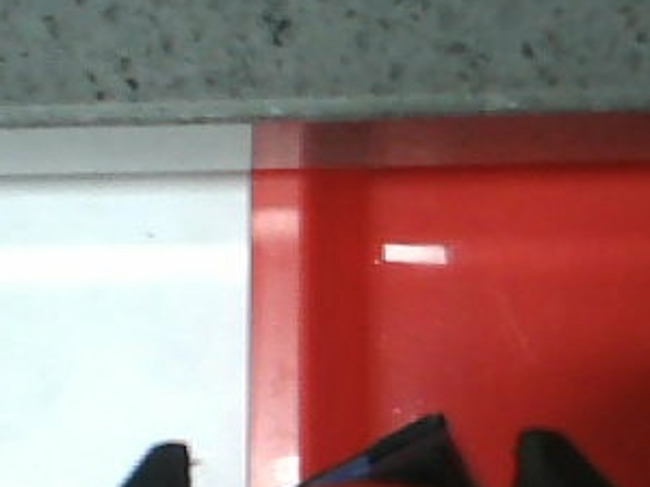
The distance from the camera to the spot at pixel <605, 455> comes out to 24.7 cm.
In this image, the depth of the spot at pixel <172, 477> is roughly 10.3 cm.
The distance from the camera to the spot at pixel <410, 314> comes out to 25.7 cm.
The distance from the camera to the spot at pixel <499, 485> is 25.0 cm.
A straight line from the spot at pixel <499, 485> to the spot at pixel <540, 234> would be 6.0 cm long.
